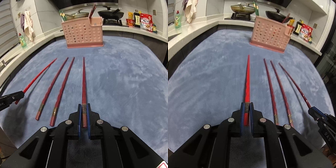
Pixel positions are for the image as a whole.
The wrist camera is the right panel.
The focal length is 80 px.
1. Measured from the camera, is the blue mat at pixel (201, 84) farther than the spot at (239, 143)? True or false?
True
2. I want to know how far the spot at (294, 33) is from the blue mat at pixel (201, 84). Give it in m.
Estimated: 1.254 m.
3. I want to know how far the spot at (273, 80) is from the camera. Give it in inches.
Maybe 8.8 in.
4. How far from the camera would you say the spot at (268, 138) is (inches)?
Around 2.0 in.
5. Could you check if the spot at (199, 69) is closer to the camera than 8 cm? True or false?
False
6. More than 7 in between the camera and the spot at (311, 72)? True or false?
True
